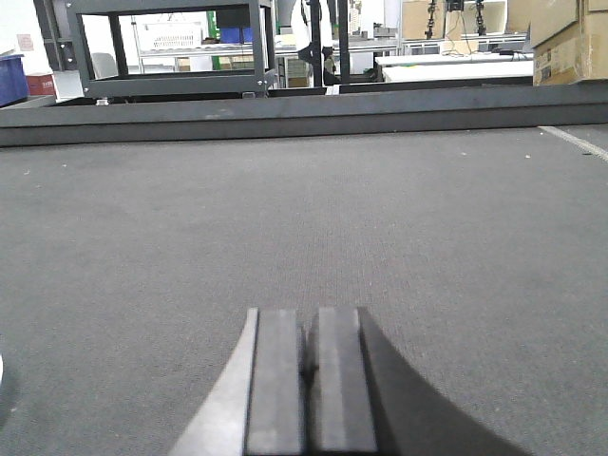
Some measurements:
Prompt: Guess how far the spot at (136, 125) is from the lens.
a. 2.026 meters b. 0.491 meters c. 0.997 meters
Response: c

Prompt: Check: the spot at (384, 219) nearer than 0.73 meters to camera?
a. Yes b. No
Response: a

Prompt: How far is the spot at (270, 142) to the spot at (136, 125)?
a. 0.430 meters b. 0.193 meters c. 0.288 meters
Response: c

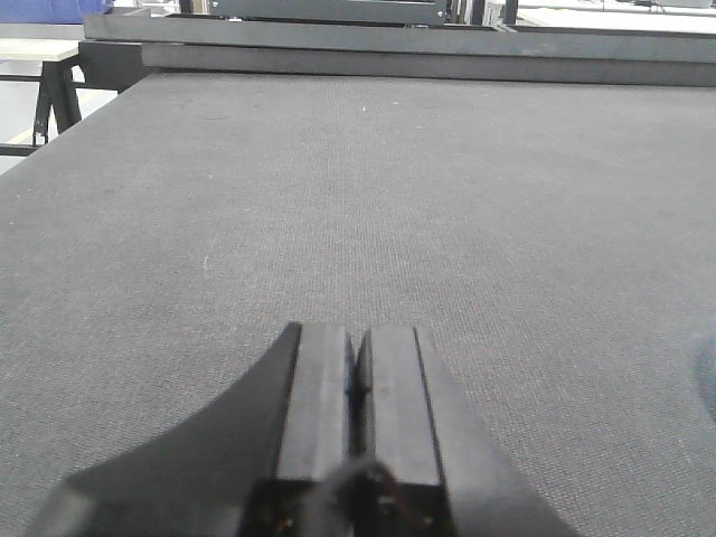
Prompt: Guess how far the spot at (216, 469) is from the lens.
a. 0.042 meters b. 0.066 meters
Response: b

Prompt: Check: the spot at (644, 307) nearer than 0.2 meters to camera?
a. Yes b. No
Response: b

Prompt: How far is the spot at (660, 227) to the spot at (142, 358)?
a. 0.421 meters b. 0.198 meters c. 0.897 meters
Response: a

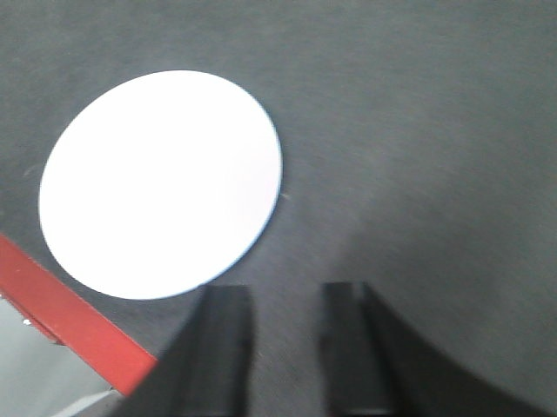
Prompt: Guess how far the spot at (70, 187) is from the lens.
a. 0.161 meters b. 0.352 meters
Response: b

Prompt: Check: the spot at (50, 153) nearer than 0.16 meters to camera?
a. No b. Yes
Response: a

Prompt: How far is the spot at (227, 146) to the spot at (50, 153)?
a. 0.306 meters b. 0.156 meters
Response: b

